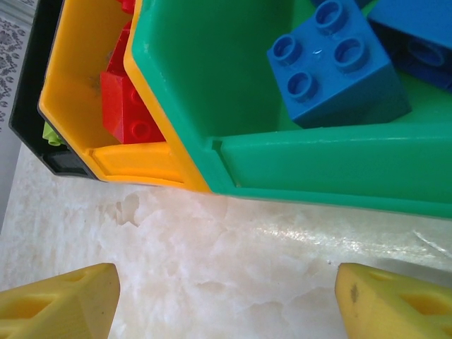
Does the end effector have to travel left to line up with the green bin @ (x=318, y=162)? Yes or no?
no
Report the depth value at the green bin @ (x=318, y=162).
0.078 m
how far up or down should you move the gripper, in its own frame, to line up on the green bin @ (x=318, y=162)?
up by 0.041 m
